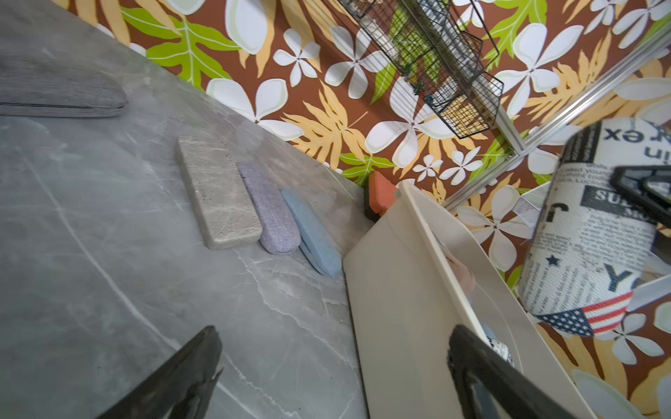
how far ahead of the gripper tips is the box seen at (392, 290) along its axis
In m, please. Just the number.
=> 0.164
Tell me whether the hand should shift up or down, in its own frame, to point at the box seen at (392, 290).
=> down
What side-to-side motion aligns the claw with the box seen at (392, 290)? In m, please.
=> 0.077 right
